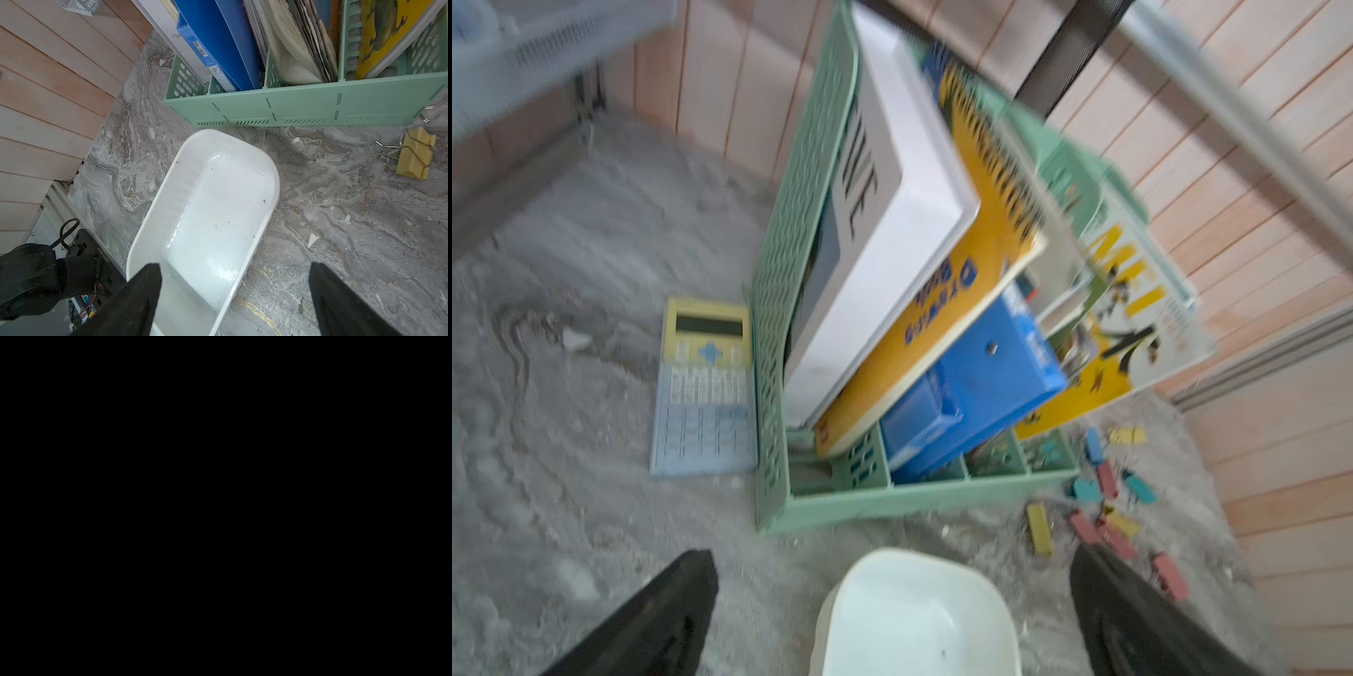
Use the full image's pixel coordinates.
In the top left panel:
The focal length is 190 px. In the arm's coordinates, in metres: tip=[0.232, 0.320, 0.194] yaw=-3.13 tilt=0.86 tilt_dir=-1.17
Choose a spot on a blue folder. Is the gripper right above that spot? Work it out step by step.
Blue folder: pixel (211, 38)
Going straight down, the gripper lands at: (291, 247)
Offset right in the picture ≈ -0.042 m
Offset up in the picture ≈ 0.194 m
Picture right, in the arm's axes = (cos(yaw), sin(yaw)) = (cos(-3.13), sin(-3.13)) = (-1.000, -0.012)
Picture up, in the arm's axes = (-sin(yaw), cos(yaw)) = (0.012, -1.000)
Move = offset right × picture right + offset up × picture up = -0.042 × (-1.000, -0.012) + 0.194 × (0.012, -1.000) = (0.044, -0.193) m
Goal = tip + move = (0.232, 0.320) + (0.044, -0.193) = (0.276, 0.127) m
Distance to move = √(0.044² + (-0.193)²) = 0.198 m
Lined up (within 0.02 m)? 0.198 ≥ 0.02, so no
